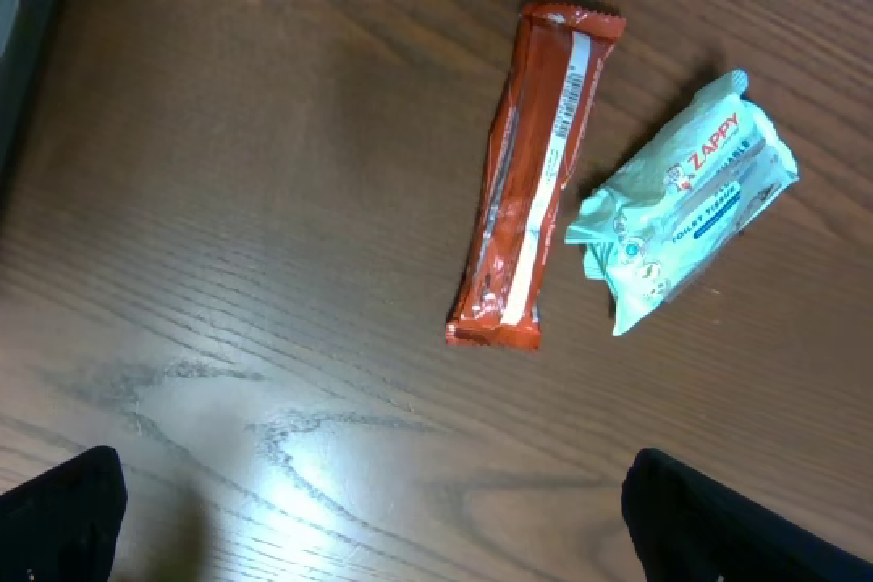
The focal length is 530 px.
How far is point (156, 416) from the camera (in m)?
0.292
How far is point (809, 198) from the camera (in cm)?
29.3
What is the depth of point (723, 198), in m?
0.248
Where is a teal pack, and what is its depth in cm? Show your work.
Location: (712, 170)
Edge pixels: (634, 157), (720, 247)
Apparent span = √((720 − 634)² + (247 − 157)²) = 124 px
Actual span ≈ 6.1 cm
Distance from the camera = focal length × actual span ÷ apparent span = 530 × 6.1 ÷ 124 = 26.1 cm
